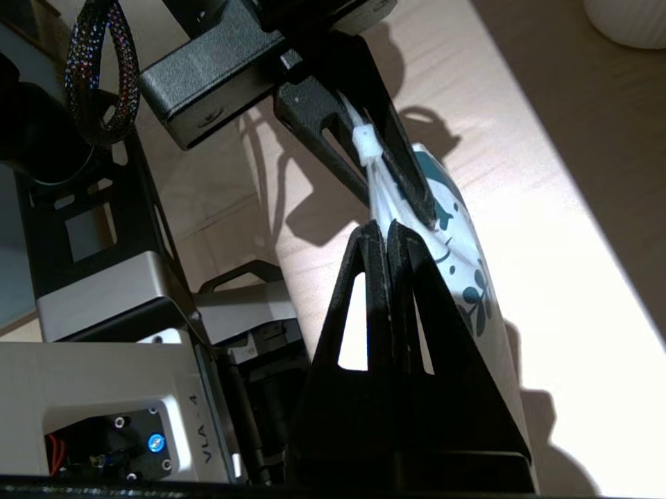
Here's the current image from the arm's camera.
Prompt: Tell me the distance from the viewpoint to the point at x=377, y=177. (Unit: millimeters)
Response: 153 millimetres

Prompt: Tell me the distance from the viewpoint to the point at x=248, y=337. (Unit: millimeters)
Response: 907 millimetres

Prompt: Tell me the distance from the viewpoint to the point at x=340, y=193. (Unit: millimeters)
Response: 323 millimetres

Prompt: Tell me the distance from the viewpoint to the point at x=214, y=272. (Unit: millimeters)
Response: 1243 millimetres

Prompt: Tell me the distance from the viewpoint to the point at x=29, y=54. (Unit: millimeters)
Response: 1294 millimetres

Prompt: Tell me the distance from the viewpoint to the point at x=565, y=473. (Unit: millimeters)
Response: 241 millimetres

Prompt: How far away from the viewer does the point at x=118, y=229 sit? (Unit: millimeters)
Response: 482 millimetres

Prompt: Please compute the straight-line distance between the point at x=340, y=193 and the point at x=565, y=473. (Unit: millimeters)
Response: 220 millimetres

